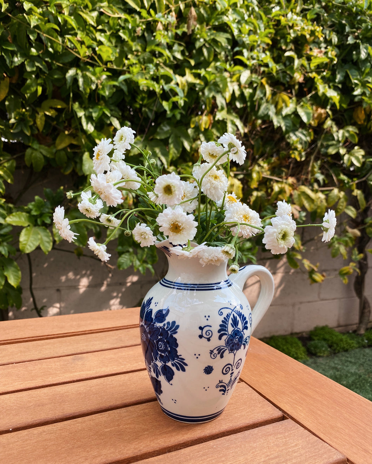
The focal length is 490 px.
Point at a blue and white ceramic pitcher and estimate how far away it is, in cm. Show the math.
Location: (198, 333)
Opposite edges: (181, 421), (212, 264)
Span in pixels = √((212 - 181)² + (421 - 264)²) = 160 px
Real span ≈ 20.1 cm
Depth = focal length × real span / span in pixels = 490 × 20.1 / 160 = 61.6 cm
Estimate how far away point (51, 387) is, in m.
0.719
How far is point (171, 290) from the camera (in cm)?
62.8
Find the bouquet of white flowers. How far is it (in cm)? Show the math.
Location: (179, 203)
Opposite edges: (67, 194), (332, 231)
Span in pixels = √((332 - 67)² + (231 - 194)²) = 268 px
Real span ≈ 32.5 cm
Depth = focal length × real span / span in pixels = 490 × 32.5 / 268 = 59.4 cm
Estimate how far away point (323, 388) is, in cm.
72.8
